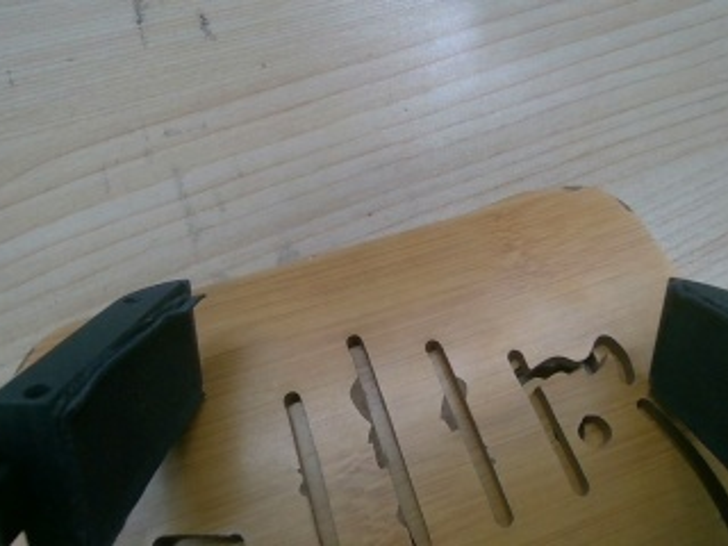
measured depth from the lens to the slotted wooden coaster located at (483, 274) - 4 inches
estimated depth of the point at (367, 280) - 4 inches
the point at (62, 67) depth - 6 inches
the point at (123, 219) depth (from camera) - 5 inches
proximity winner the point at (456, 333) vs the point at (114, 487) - the point at (114, 487)
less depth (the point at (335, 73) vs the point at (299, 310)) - the point at (299, 310)
